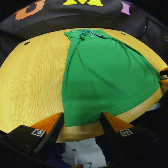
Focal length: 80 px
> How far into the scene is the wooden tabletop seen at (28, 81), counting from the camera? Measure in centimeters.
Depth: 16 cm.
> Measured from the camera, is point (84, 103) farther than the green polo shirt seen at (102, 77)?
nope
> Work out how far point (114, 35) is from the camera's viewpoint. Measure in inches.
About 15 in from the camera.
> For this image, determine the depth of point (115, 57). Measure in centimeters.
It's 22 cm away.
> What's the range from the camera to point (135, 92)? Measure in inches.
About 6 in.
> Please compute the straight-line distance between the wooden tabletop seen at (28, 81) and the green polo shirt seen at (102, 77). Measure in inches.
Roughly 8 in.
